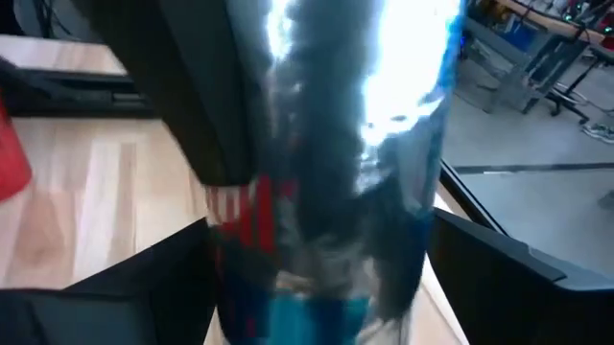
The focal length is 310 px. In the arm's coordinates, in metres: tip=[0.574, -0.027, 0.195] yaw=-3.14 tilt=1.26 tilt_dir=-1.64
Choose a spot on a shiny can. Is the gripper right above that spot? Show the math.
Shiny can: at (335, 164)
Spot straight below the gripper: below the image
Offset right in the image: about -0.016 m
Offset up in the image: about -0.031 m (as if seen from straight overhead; perspective puts the point's pixel above the landing spot)
Image right, in the arm's axes = (cos(yaw), sin(yaw)) = (cos(-3.14), sin(-3.14)) = (-1.000, -0.002)
Image up, in the arm's axes = (-sin(yaw), cos(yaw)) = (0.002, -1.000)
Move = offset right * image right + offset up * image up = -0.016 * (-1.000, -0.002) + (-0.031) * (0.002, -1.000) = (0.016, 0.031) m
New position = tip + move = (0.574, -0.027) + (0.016, 0.031) = (0.590, 0.004) m
Length of the move = sqrt(0.016^2 + 0.031^2) = 0.035 m
Lined up (within 0.02 m)? 0.035 >= 0.02, so no
